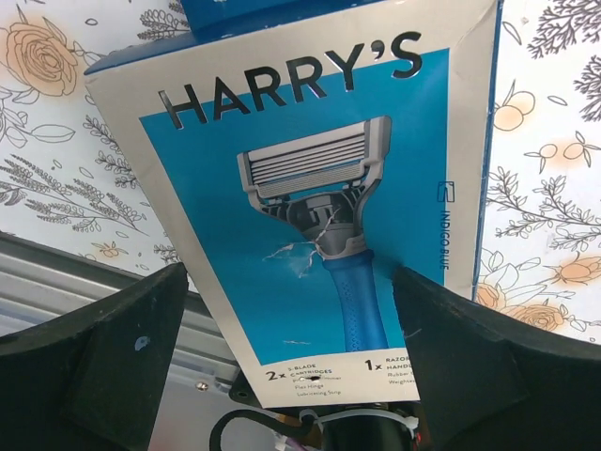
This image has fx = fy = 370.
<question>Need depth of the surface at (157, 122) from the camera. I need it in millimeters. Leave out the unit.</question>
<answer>107</answer>
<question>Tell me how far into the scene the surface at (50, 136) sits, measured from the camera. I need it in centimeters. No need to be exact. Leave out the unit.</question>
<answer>16</answer>
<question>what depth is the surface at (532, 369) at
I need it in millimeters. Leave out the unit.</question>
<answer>64</answer>
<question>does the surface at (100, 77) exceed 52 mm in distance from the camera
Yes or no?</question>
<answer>Yes</answer>
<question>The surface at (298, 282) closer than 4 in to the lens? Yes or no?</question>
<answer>No</answer>
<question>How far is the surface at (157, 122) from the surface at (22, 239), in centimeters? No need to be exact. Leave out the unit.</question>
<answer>15</answer>
